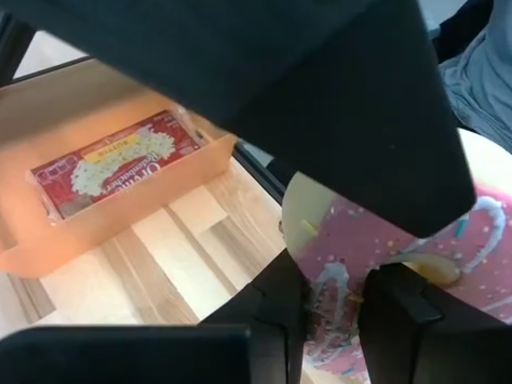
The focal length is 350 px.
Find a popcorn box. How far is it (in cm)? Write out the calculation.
Location: (112, 167)
Opposite edges: (47, 195), (185, 124)
Span in pixels = sqrt((185 - 47)**2 + (195 - 124)**2) = 155 px
True span ~ 16.7 cm
Distance = focal length * true span / span in pixels = 350 * 16.7 / 155 = 37.7 cm
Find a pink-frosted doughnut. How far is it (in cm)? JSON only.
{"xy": [490, 254], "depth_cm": 7.8}
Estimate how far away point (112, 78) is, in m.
0.43
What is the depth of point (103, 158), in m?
0.39
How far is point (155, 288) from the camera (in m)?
0.33
